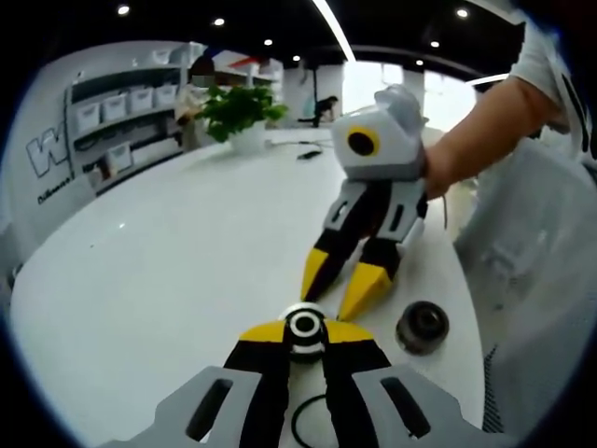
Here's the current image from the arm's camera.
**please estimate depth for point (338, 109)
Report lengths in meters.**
About 4.145 m.

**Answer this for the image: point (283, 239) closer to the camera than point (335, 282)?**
Nope.

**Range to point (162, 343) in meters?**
About 0.114 m.

